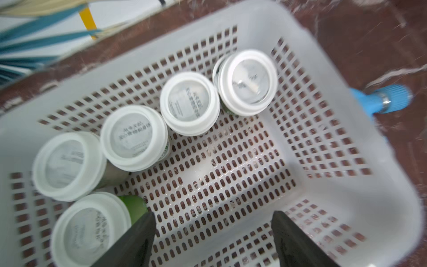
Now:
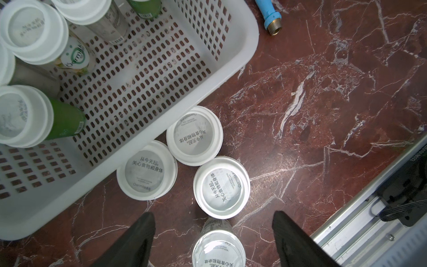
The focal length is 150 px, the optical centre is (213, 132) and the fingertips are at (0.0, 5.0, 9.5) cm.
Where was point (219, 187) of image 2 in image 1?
out of view
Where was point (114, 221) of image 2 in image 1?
out of view
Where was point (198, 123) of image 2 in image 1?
out of view
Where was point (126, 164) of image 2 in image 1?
out of view
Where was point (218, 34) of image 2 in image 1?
[324, 156]
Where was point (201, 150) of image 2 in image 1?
out of view
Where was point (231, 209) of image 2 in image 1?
out of view
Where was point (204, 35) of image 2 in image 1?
[298, 146]
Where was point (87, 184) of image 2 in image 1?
out of view
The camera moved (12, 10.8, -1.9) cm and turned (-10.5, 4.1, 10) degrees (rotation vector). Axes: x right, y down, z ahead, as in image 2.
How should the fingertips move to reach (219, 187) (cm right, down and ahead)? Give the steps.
Same point in image 1: out of view, so can't triangulate
Estimated depth: about 19.5 cm
Right of the camera: about 0.8 cm
Down from the camera: about 6.7 cm
Offset = (right, down, depth) - fingertips = (0.8, 6.7, 19.5) - (0.0, 5.0, 9.5) = (0.8, 1.7, 10.0) cm
Would the fingertips close on that exact spot? no
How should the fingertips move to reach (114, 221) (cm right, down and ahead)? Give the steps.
Same point in image 1: out of view, so can't triangulate
Estimated depth: about 25.6 cm
Right of the camera: about -16.9 cm
Down from the camera: about 14.2 cm
Offset = (right, down, depth) - fingertips = (-16.9, 14.2, 25.6) - (0.0, 5.0, 9.5) = (-16.9, 9.2, 16.1) cm
Would the fingertips close on that exact spot? no
